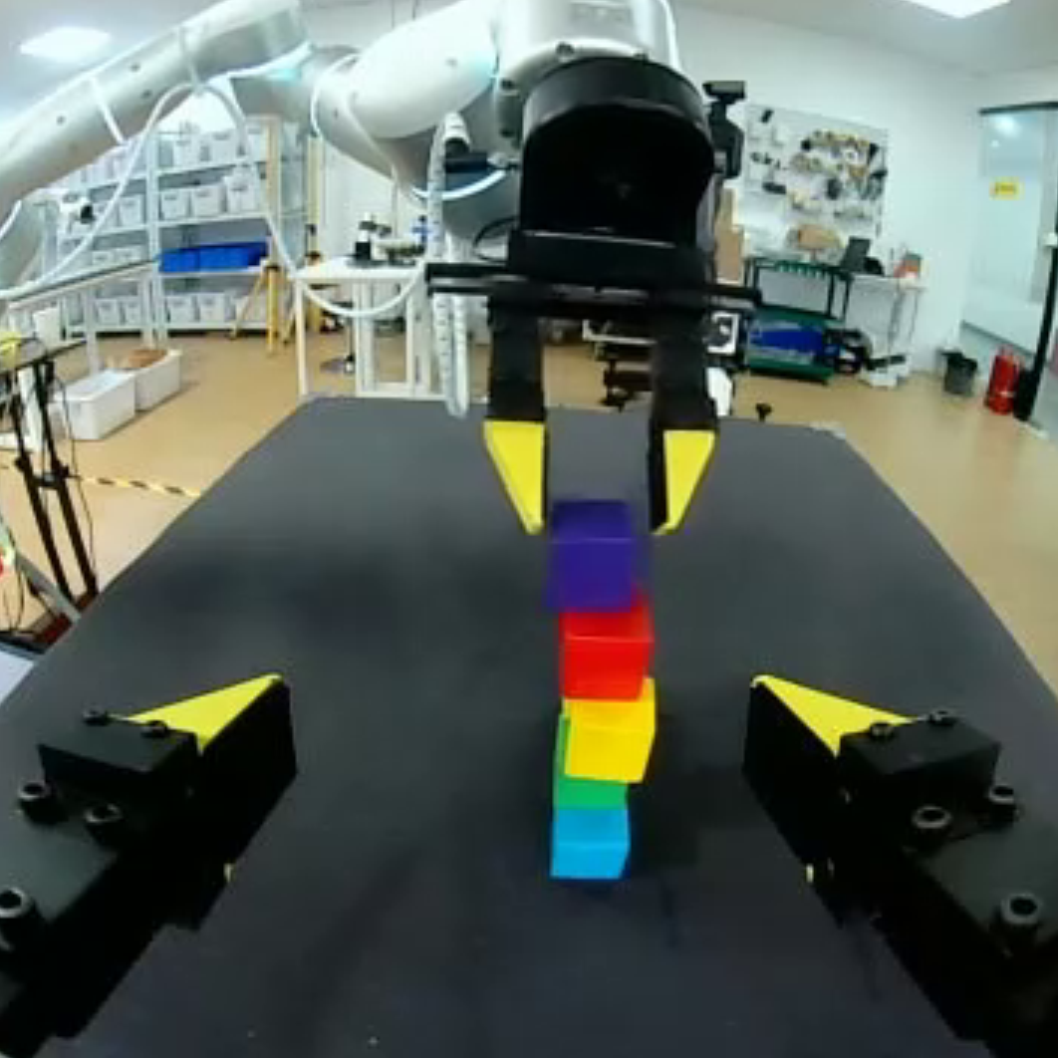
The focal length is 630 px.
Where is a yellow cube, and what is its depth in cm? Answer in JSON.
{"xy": [614, 733], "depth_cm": 20.8}
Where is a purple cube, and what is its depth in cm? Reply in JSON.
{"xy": [593, 533], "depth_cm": 21.0}
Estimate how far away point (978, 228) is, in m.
3.912
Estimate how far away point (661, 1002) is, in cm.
17.2
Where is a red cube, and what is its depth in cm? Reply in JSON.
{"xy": [605, 653], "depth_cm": 20.9}
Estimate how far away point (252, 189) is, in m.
3.889
